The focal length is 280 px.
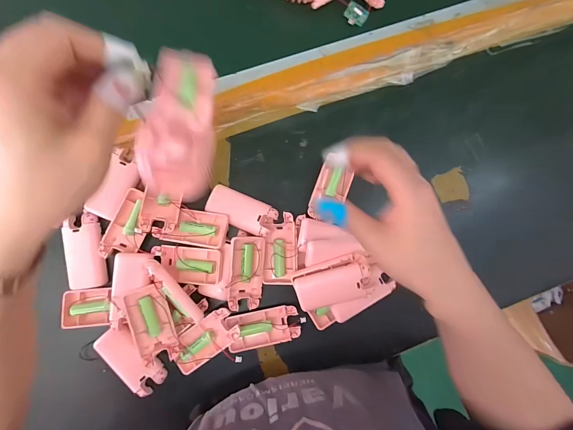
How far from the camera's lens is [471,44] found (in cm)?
43.0

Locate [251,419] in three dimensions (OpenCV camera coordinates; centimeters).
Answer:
(-3.3, 19.7, 27.4)

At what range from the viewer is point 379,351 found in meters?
0.396

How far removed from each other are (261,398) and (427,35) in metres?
0.519

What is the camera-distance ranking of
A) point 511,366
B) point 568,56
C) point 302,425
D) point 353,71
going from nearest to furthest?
point 511,366
point 302,425
point 353,71
point 568,56

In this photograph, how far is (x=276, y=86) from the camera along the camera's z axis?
393 mm

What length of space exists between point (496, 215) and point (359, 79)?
1.666 feet

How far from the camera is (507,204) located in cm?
63.5

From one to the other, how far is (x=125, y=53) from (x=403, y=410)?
0.364m

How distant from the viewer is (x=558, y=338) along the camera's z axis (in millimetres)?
1077

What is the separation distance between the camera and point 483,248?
2.352 feet

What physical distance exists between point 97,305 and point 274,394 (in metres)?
0.251

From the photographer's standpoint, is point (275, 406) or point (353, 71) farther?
point (353, 71)

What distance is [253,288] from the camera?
38.2 centimetres

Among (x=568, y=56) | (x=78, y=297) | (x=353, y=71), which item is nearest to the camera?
(x=78, y=297)

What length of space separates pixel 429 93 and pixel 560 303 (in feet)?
3.503

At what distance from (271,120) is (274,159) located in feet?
0.185

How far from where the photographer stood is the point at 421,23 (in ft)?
1.349

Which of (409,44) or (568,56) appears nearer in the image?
(409,44)

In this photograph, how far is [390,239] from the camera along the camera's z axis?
211 mm

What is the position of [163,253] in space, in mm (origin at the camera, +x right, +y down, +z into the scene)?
(-160, 50, 370)

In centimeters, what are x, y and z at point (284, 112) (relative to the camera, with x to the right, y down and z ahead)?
(-0.3, -14.7, 40.8)

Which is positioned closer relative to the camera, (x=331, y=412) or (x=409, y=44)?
(x=331, y=412)
